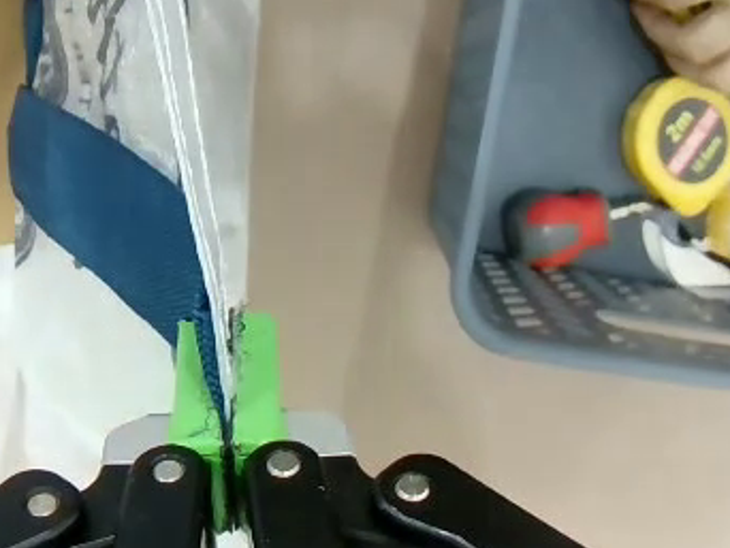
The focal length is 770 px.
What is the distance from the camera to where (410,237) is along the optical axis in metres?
0.375

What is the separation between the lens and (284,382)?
39.0cm

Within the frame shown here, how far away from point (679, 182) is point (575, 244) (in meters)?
0.064

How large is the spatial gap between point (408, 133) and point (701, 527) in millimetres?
307

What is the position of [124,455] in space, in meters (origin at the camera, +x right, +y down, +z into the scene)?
(-0.036, 0.029, 0.114)

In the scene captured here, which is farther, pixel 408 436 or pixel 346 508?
pixel 408 436

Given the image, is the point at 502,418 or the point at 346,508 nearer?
the point at 346,508

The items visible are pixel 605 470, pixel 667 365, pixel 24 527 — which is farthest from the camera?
pixel 605 470

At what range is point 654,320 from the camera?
0.348 m

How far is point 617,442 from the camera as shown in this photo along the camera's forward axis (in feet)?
1.369

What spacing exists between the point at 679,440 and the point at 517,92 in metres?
0.222

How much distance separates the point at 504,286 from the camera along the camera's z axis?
1.130 ft

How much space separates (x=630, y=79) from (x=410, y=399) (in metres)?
0.196

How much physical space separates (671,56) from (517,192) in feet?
0.329

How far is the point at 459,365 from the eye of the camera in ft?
1.297

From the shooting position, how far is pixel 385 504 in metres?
0.100

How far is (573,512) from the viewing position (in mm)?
427

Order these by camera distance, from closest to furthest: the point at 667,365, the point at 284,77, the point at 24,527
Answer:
the point at 24,527, the point at 667,365, the point at 284,77

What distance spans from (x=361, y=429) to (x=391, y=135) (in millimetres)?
151

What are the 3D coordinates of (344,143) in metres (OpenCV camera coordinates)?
(-0.009, -0.061, 0.361)

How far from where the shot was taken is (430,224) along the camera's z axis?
14.73 inches

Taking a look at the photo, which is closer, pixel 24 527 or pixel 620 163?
pixel 24 527

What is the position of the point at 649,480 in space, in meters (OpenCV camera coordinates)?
(0.169, 0.122, 0.427)
